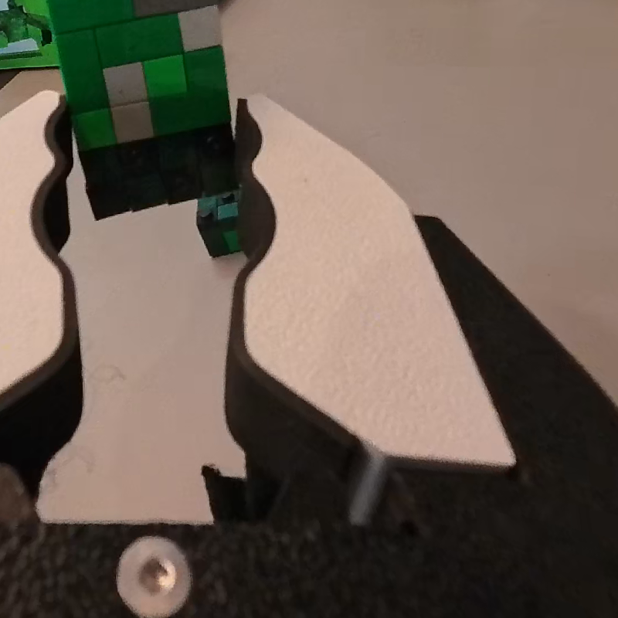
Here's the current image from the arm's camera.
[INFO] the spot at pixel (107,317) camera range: 23 cm.
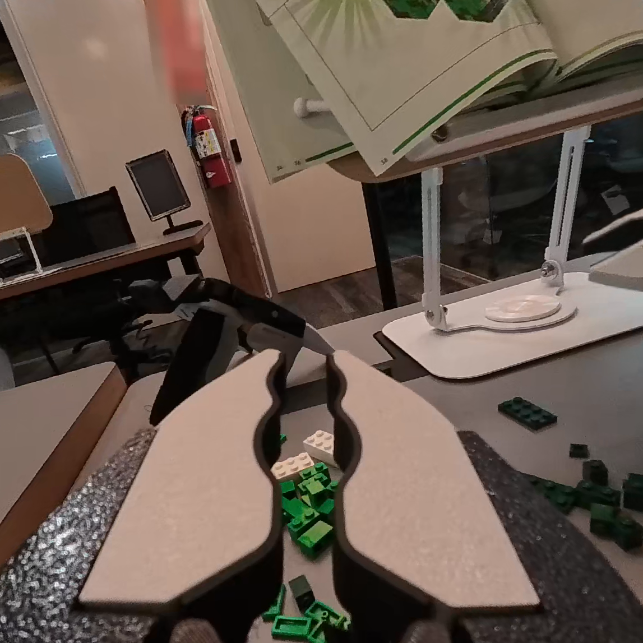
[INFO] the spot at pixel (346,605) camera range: 7 cm.
